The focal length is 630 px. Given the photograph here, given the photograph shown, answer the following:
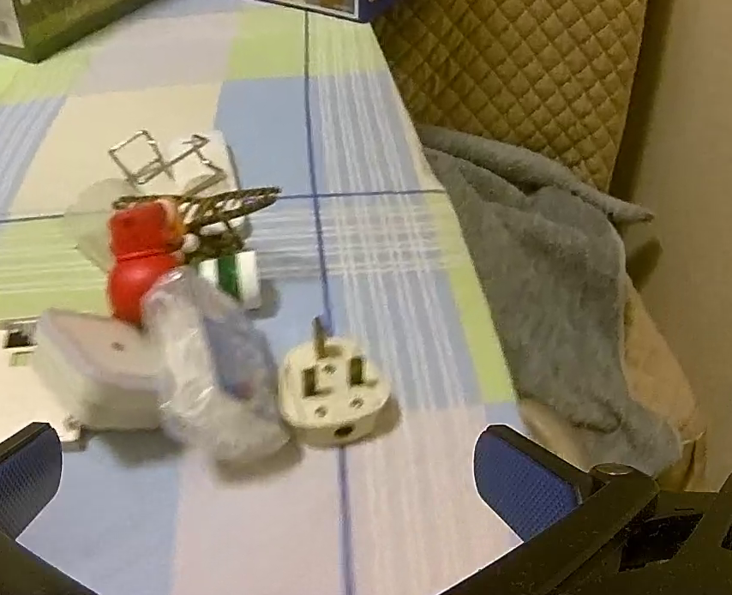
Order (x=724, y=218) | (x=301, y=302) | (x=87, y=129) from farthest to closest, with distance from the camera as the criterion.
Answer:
(x=724, y=218) → (x=87, y=129) → (x=301, y=302)

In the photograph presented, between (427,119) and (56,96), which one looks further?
(427,119)

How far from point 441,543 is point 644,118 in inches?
33.79

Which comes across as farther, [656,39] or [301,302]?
[656,39]

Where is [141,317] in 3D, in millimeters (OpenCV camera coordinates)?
(-114, 11, 313)

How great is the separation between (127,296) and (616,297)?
58.3cm

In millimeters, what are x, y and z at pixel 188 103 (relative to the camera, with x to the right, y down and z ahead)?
(-148, -165, 513)

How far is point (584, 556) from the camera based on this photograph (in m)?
0.070

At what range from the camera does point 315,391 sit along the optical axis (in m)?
0.293

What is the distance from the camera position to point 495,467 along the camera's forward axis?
122 mm

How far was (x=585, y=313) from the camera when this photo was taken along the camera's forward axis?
73.3cm

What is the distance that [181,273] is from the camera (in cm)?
30.0

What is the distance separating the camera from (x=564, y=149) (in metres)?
0.876

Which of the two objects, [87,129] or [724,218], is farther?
[724,218]

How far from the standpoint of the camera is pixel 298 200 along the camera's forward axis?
429 millimetres

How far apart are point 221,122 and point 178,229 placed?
187mm

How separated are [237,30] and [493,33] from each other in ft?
1.102

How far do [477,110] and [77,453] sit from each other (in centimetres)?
69.9

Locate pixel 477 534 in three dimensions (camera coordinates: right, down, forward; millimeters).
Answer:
(52, 105, 271)

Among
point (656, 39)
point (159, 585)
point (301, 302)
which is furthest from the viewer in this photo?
point (656, 39)

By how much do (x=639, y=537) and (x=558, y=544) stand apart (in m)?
0.018

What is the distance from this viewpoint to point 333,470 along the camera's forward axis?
0.957ft

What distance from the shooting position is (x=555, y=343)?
707 mm
